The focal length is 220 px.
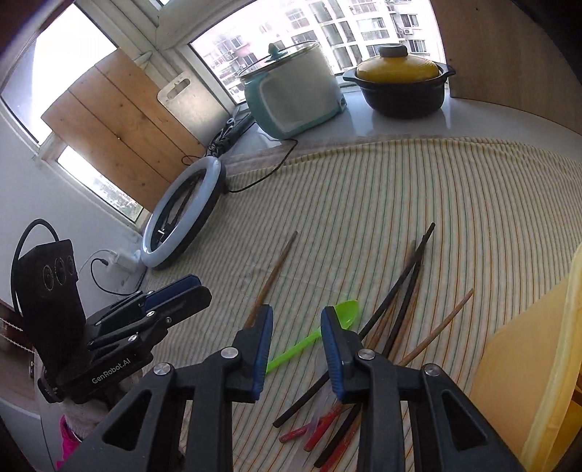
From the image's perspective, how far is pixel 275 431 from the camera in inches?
6.48

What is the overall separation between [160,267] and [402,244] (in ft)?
1.226

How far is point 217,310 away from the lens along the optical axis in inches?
10.43

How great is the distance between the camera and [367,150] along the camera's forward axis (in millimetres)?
281

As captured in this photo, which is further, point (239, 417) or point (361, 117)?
point (361, 117)

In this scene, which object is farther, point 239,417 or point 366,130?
point 366,130

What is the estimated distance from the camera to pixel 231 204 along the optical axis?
14.00 inches

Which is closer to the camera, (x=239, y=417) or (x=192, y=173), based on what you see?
(x=239, y=417)

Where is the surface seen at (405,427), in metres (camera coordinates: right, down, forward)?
(0.090, 0.143, 0.122)

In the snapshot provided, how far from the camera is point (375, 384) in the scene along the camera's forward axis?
0.197 ft

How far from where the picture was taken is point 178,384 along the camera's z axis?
2.45 inches

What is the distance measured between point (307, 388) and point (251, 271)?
0.496 ft

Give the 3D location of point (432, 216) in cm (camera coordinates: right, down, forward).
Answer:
(14.4, -3.7, 19.9)

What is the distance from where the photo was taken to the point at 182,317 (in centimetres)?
14.6

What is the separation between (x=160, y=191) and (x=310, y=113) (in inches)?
15.35

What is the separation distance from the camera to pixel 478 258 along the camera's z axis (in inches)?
6.22

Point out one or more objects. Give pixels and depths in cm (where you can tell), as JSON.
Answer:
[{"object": "yellow tub", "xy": [527, 363]}, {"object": "green plastic spoon", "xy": [346, 312], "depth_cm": 19.3}]

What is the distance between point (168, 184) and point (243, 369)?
54.9 centimetres
